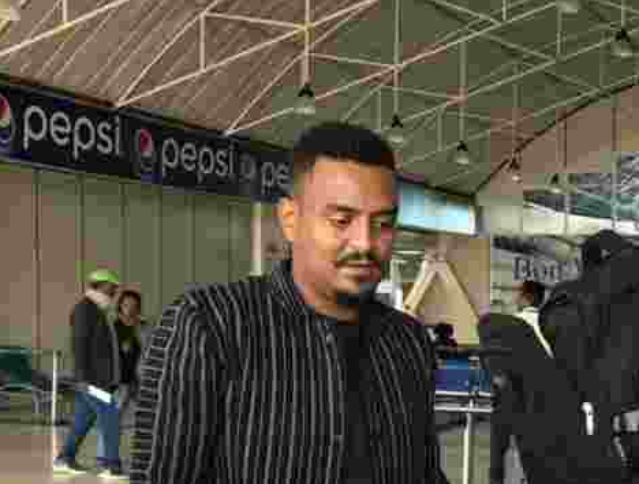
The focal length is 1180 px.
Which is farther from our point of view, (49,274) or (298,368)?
(49,274)

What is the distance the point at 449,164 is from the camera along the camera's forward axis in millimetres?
26406

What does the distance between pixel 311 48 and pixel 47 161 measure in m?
5.39

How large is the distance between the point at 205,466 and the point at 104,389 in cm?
795

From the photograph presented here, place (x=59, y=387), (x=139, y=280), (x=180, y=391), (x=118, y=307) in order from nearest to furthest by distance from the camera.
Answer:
(x=180, y=391), (x=118, y=307), (x=59, y=387), (x=139, y=280)

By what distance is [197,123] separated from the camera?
64.1 feet

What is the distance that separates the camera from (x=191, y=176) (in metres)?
19.4

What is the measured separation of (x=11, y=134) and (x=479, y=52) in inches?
395

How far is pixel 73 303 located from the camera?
17.9m

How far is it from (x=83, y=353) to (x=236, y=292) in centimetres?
778

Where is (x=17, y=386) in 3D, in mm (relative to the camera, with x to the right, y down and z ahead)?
(-3681, 1782, 14727)

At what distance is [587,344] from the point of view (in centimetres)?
302

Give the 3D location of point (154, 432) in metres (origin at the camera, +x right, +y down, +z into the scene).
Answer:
(-0.26, 0.30, 1.85)

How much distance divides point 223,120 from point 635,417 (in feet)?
57.4

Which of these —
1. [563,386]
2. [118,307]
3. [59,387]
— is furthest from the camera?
[59,387]

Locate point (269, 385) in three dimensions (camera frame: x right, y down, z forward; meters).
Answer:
(-0.08, 0.23, 1.93)

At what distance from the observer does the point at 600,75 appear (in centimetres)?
2569

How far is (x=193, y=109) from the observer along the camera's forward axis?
19216 millimetres

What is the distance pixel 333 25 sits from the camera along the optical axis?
1948cm

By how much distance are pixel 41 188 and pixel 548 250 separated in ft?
49.1

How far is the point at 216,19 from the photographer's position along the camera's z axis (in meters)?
18.1

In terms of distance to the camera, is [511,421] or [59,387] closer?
[511,421]
